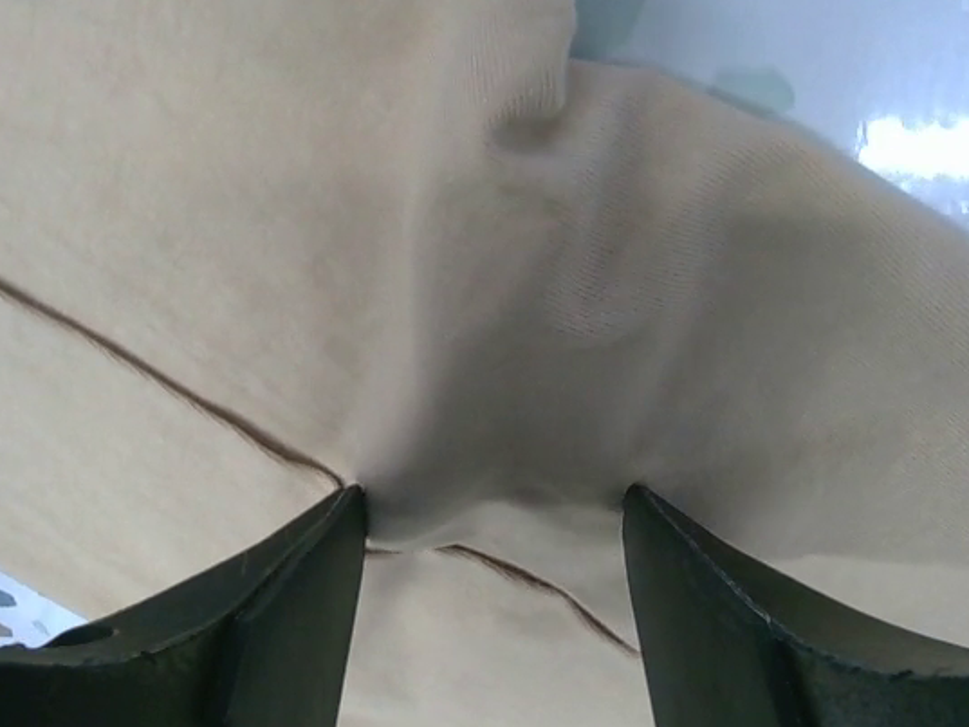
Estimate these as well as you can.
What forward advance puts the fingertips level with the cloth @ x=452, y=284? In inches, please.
0.6 inches.
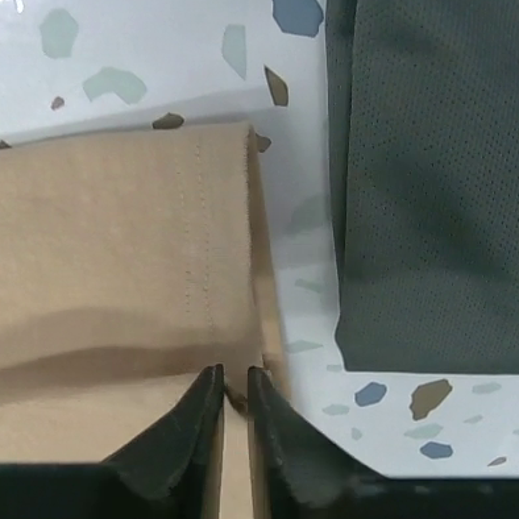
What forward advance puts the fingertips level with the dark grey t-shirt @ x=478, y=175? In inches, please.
1.4 inches.
